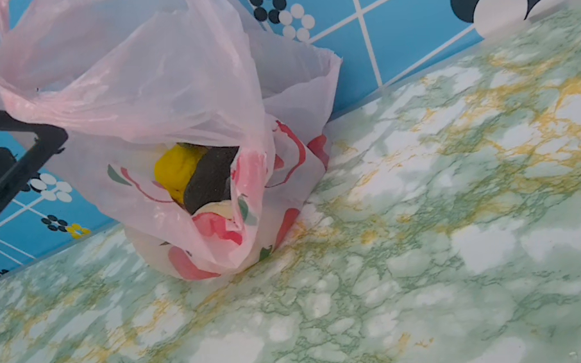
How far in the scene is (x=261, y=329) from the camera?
36.6 cm

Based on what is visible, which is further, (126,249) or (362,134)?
(126,249)

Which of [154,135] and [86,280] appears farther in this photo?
[86,280]

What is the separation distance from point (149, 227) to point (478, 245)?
0.856ft

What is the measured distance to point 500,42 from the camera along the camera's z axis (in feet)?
1.408

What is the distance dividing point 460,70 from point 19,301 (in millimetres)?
661

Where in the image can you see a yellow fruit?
(174, 170)

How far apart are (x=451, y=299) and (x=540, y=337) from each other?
0.063 m

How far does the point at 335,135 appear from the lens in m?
0.480

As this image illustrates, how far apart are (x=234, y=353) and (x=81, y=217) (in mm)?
447

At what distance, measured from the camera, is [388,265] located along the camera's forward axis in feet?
1.095

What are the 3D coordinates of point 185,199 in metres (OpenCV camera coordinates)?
(-0.085, 0.016, 0.372)

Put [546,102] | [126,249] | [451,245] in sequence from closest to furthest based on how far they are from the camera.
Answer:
[451,245] < [546,102] < [126,249]

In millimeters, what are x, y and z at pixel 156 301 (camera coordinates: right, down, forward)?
(-141, 123, 471)

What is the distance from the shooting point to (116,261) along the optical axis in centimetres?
56.9

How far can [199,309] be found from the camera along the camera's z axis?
42.7cm

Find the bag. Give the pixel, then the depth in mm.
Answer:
[139, 77], 293 mm

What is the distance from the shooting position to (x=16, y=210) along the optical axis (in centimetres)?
71.1

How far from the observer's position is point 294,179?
416 millimetres
